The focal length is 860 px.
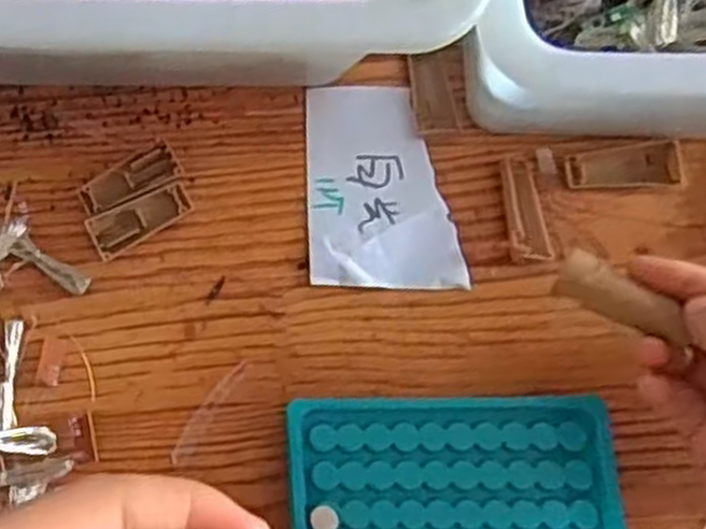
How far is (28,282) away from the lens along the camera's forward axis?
38.0cm

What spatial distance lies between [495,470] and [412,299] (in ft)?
0.26

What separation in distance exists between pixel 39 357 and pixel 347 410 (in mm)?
139

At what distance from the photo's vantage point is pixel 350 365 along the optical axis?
405 millimetres

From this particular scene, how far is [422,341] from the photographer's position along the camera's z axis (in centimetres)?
41.2

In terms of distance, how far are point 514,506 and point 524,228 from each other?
0.12 metres

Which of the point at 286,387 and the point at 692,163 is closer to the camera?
the point at 286,387

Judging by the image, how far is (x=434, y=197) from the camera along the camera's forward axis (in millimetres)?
424

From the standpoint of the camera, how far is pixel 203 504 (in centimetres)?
17.7

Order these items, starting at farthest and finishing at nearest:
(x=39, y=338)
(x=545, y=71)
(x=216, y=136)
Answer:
(x=216, y=136) > (x=39, y=338) > (x=545, y=71)

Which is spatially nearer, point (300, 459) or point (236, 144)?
point (300, 459)

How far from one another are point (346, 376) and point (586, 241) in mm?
129

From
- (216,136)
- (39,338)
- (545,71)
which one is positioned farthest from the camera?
(216,136)

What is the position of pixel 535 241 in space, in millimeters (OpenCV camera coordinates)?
(79, -11, 424)

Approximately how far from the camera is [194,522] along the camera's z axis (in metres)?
0.17

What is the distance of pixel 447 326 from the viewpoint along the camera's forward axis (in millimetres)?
416

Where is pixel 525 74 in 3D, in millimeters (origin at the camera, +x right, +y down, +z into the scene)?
(60, -70, 336)

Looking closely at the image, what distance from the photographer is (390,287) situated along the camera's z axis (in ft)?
1.35

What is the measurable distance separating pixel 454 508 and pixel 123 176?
0.20 meters

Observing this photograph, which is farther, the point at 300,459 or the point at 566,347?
the point at 566,347

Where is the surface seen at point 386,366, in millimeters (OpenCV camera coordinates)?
(13, 46, 407)

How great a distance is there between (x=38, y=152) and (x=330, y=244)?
148 millimetres

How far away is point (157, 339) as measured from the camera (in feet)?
1.28
